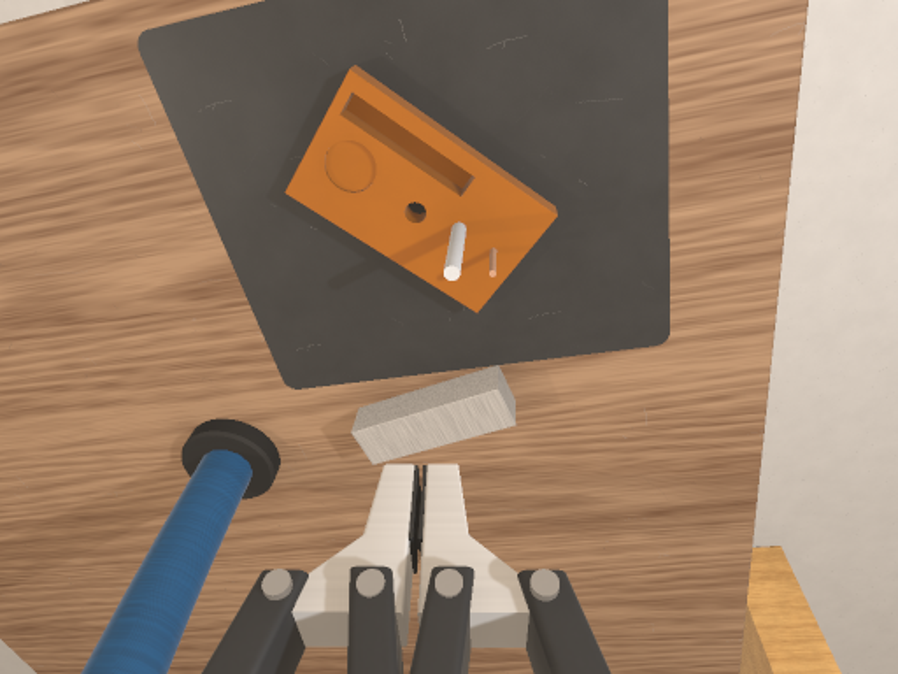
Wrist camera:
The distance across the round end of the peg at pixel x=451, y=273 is 10 millimetres.
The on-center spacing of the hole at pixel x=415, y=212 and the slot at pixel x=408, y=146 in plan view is 45 millimetres.
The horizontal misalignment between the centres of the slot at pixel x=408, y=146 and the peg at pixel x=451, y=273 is 65 millimetres.
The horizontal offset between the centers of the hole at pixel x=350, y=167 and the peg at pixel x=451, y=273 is 84 millimetres.
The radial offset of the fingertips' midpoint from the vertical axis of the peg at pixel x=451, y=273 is 70 millimetres.
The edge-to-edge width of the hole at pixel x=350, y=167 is 35 millimetres.
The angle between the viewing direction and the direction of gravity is 33 deg.
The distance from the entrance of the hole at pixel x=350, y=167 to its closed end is 4 millimetres.
